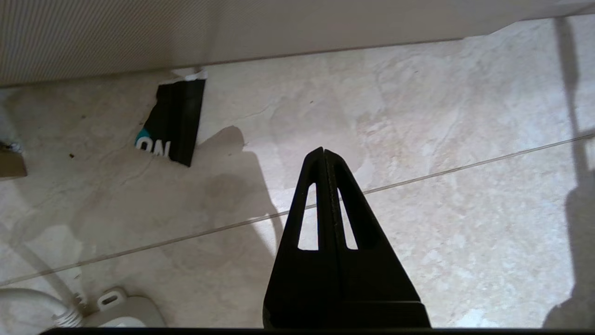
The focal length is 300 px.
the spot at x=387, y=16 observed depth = 0.197 m
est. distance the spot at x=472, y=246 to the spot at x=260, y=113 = 0.249 m
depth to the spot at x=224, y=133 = 0.233 m
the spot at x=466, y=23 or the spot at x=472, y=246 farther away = the spot at x=472, y=246
